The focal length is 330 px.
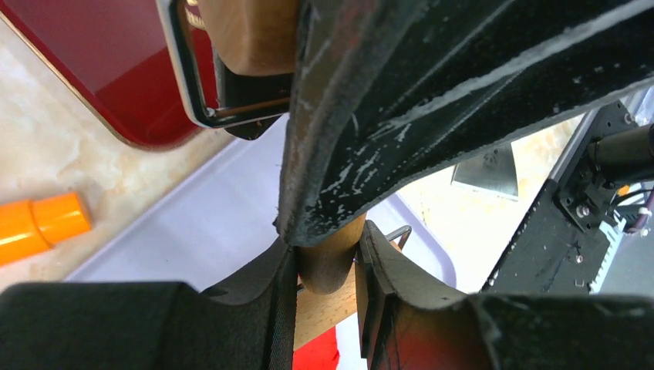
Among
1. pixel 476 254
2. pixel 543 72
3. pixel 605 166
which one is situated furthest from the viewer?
pixel 605 166

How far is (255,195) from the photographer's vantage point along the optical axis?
24.7 cm

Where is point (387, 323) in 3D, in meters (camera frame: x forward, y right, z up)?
(0.073, 0.012, -0.030)

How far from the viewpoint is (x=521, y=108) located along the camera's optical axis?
6.4 centimetres

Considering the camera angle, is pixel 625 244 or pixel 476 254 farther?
pixel 625 244

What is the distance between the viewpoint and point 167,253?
0.219m

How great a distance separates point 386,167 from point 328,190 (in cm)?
1.4

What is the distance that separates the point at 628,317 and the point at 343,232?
0.084 meters

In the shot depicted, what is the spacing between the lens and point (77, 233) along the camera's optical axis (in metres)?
0.189

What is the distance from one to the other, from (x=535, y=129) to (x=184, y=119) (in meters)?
0.227

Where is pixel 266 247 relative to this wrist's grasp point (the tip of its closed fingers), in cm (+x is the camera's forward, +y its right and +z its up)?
(9.5, -4.8, -2.6)

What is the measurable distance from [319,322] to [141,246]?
13.5cm

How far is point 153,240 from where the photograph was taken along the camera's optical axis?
0.713 ft

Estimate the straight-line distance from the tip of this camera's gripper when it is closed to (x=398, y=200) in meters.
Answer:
0.152

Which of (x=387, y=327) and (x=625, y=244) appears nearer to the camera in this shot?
(x=387, y=327)

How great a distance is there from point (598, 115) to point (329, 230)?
0.494 metres

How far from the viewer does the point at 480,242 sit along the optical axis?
12.83 inches

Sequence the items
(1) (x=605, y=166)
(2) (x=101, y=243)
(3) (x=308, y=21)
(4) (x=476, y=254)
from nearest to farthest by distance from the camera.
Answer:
1. (3) (x=308, y=21)
2. (2) (x=101, y=243)
3. (4) (x=476, y=254)
4. (1) (x=605, y=166)

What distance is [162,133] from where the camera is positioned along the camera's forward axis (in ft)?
0.749

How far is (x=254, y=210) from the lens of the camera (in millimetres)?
245

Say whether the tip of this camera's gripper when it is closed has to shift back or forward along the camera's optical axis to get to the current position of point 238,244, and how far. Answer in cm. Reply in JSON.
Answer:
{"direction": "forward", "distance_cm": 8.8}

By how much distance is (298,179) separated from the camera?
0.057m

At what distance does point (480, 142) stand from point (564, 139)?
41.8 cm

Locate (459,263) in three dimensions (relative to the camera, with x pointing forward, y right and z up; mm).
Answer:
(313, 119, -74)

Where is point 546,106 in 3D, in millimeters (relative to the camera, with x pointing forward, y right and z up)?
(63, 41, 15)

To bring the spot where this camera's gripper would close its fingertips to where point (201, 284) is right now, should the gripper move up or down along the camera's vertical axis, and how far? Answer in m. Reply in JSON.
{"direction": "down", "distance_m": 0.048}

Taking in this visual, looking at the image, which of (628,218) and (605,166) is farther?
(628,218)
